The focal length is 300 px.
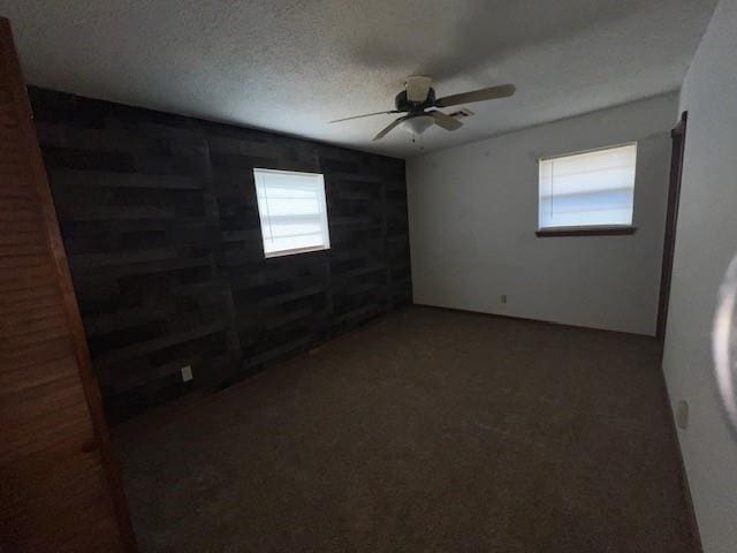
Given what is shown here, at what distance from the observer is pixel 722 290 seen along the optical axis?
788 millimetres

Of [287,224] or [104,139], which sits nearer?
[104,139]

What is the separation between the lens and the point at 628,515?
1.32m

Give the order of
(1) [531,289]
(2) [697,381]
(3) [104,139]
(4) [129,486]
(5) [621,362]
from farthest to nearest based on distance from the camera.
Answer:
1. (1) [531,289]
2. (5) [621,362]
3. (3) [104,139]
4. (4) [129,486]
5. (2) [697,381]

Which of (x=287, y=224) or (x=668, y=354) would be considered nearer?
(x=668, y=354)

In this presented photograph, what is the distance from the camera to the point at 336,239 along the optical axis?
358cm

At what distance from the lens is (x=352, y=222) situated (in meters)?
3.78

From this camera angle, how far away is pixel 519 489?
4.86ft

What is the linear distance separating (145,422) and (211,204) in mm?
1746

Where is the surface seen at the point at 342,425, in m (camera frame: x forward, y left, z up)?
(2.06, 0.18, -1.04)

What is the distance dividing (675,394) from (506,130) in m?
2.89

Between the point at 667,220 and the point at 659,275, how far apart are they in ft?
1.78

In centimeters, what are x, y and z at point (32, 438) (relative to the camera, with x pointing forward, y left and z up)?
(82, 93, -45)

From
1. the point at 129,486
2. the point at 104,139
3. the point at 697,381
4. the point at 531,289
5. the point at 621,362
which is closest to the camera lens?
the point at 697,381

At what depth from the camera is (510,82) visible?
84.4 inches

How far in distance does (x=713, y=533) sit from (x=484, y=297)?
313cm

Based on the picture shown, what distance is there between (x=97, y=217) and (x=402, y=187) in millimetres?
3582

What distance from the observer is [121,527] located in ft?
3.22

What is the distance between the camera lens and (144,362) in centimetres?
220

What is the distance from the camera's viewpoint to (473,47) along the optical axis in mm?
1658

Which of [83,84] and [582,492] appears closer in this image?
[582,492]

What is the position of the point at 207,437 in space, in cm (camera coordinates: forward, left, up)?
(204, 110, -110)

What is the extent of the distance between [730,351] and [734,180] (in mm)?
772
